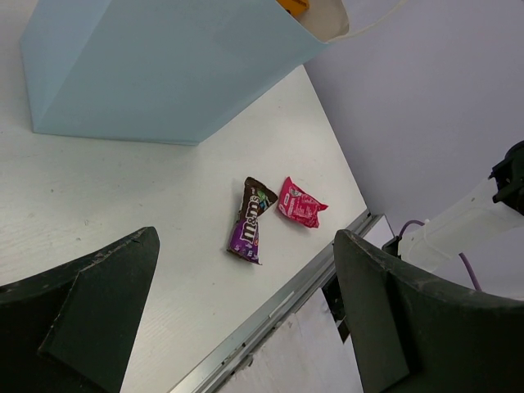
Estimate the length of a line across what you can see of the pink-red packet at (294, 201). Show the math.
Real size ≈ 8.5 cm
Endpoints: (280, 191), (318, 219)
Size in the image = sqrt((318 - 280)^2 + (219 - 191)^2) = 47 px
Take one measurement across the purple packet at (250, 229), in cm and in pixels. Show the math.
Real size ≈ 11.9 cm
Endpoints: (243, 258), (262, 184)
Size in the image = sqrt((262 - 243)^2 + (258 - 184)^2) = 76 px
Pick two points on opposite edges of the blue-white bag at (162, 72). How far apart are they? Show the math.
Real size ≈ 26.6 cm
Endpoints: (25, 72), (288, 72)
Size in the image = 288 - 25 = 263 px
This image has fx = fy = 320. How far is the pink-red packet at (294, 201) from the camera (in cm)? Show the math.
Depth = focal length * real size / size in the image = 320 * 8.5 / 47 = 57.9 cm
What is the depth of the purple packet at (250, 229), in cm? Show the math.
Depth = focal length * real size / size in the image = 320 * 11.9 / 76 = 50.1 cm
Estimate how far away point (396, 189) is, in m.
0.831
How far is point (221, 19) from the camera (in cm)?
23.6
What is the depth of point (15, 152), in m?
0.311
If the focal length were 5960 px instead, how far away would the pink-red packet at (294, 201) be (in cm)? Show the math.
Depth = focal length * real size / size in the image = 5960 * 8.5 / 47 = 1077.9 cm
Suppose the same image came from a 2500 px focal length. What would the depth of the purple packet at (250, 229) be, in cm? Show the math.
Depth = focal length * real size / size in the image = 2500 * 11.9 / 76 = 391.4 cm
